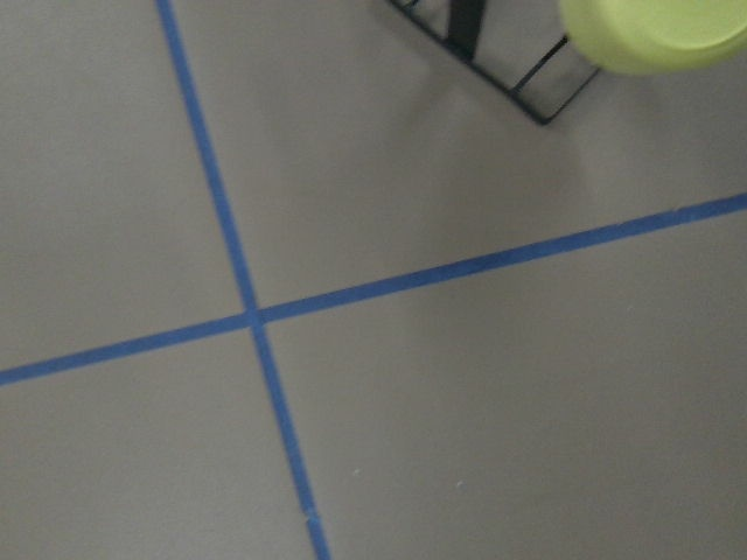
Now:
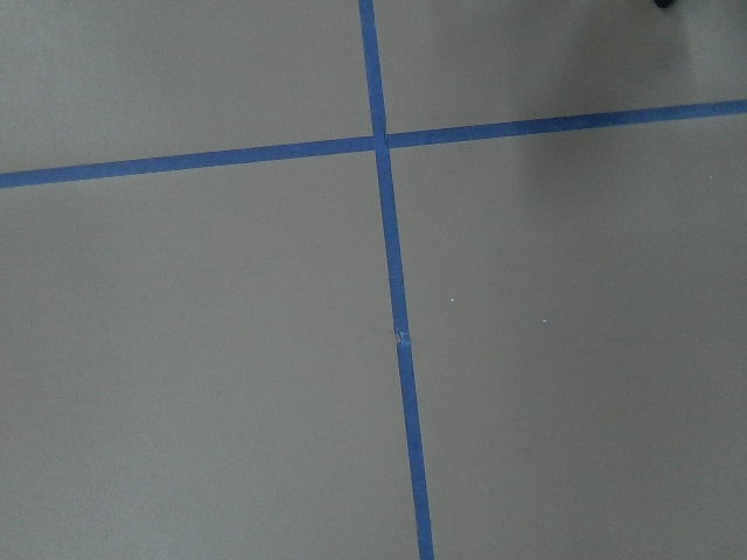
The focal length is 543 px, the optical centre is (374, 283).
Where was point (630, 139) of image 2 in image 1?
[527, 277]
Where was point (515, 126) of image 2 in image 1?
[396, 282]
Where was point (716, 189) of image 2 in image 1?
[633, 319]
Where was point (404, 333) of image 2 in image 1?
[312, 509]
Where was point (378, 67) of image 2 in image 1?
[244, 240]
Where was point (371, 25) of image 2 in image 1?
[230, 197]
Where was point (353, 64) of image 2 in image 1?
[217, 241]
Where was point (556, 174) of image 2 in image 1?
[448, 327]
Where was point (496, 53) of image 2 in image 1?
[365, 206]
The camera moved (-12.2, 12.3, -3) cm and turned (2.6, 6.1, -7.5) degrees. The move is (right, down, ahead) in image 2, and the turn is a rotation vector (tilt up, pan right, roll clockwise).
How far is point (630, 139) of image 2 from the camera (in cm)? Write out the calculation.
Same point in image 1: (527, 277)
Lens distortion: small
Without the rotation = (527, 277) rotated by (-2.6, -6.1, 7.5) degrees = (464, 317)
Parallax in y = 317 - 139 = 178 px
Pixels from centre = 317 - 283 = 34 px
Depth = (focal length * move down - pixels from centre * move ahead) / parallax = (543 * 12.3 - 34 * (-3)) / 178 = (6678.9 - (-102)) / 178 = 6780.9 / 178 = 38.1 cm
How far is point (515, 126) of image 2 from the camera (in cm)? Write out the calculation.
Same point in image 1: (396, 282)
Lens distortion: small
Without the rotation = (396, 282) rotated by (-2.6, -6.1, 7.5) degrees = (337, 306)
Parallax in y = 306 - 126 = 180 px
Pixels from centre = 306 - 283 = 23 px
Depth = (focal length * move down - pixels from centre * move ahead) / parallax = (543 * 12.3 - 23 * (-3)) / 180 = (6678.9 - (-69)) / 180 = 6747.9 / 180 = 37.5 cm
